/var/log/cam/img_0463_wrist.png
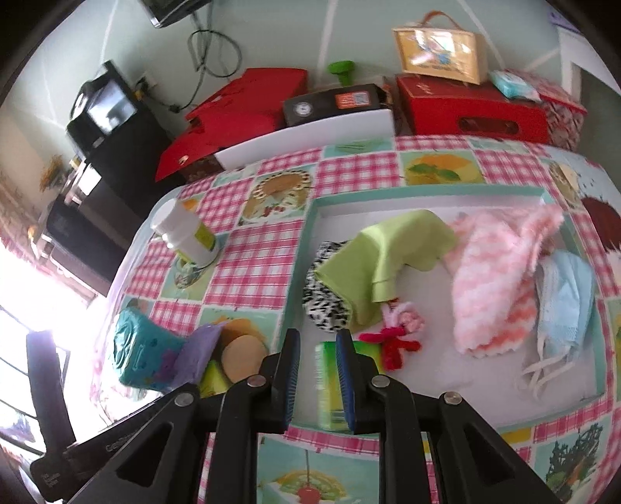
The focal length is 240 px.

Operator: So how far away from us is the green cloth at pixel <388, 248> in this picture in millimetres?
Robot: 174
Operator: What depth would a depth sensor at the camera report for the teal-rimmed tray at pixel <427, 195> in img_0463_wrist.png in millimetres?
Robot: 230
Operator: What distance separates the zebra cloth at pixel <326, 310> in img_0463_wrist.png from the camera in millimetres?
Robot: 187
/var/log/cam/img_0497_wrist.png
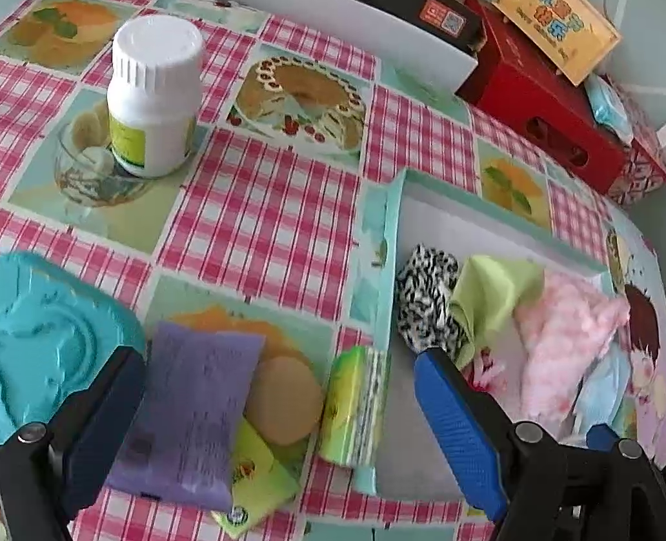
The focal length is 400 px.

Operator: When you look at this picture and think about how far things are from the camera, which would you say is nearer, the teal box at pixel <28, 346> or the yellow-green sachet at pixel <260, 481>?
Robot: teal box
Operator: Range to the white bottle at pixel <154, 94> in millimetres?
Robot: 177
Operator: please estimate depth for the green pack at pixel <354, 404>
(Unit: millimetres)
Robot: 193
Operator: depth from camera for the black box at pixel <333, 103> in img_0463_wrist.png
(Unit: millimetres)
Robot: 359
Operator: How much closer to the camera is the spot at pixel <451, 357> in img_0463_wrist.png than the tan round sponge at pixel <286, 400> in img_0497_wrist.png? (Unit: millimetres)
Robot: 51
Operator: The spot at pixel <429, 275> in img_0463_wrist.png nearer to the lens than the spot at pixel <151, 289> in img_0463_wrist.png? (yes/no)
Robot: Yes
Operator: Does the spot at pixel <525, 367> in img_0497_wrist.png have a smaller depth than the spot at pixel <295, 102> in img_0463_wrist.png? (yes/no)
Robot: Yes
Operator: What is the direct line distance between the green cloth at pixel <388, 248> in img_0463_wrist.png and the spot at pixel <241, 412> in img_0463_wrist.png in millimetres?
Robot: 150
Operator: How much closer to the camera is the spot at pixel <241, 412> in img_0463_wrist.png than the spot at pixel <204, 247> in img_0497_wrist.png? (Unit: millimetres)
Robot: 180
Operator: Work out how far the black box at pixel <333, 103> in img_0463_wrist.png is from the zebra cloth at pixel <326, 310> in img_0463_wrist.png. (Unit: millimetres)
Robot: 385
